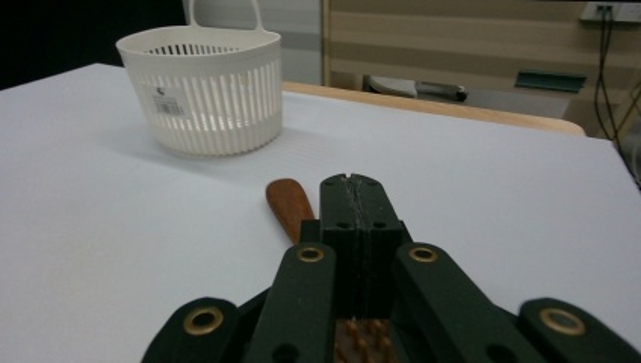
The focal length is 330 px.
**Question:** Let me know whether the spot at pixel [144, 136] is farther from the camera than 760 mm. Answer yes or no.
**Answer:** No

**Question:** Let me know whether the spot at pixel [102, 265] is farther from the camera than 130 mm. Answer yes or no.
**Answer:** Yes

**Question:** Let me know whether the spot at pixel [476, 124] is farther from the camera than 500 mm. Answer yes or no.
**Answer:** No

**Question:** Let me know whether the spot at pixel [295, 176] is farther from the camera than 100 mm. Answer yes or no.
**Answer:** Yes

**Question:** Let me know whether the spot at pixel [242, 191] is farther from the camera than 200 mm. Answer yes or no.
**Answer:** Yes

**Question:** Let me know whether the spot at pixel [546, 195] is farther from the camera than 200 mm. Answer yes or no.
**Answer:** Yes

